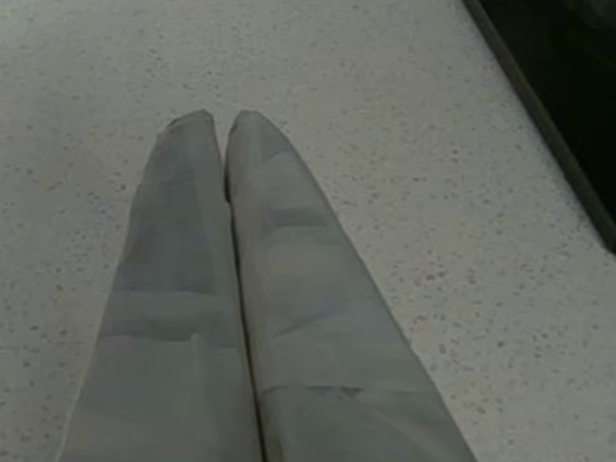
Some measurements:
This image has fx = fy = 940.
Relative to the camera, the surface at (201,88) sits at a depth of 21 in.
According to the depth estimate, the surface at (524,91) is 21 in from the camera.
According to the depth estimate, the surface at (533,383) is 16 in from the camera.
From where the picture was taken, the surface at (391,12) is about 24 in away.
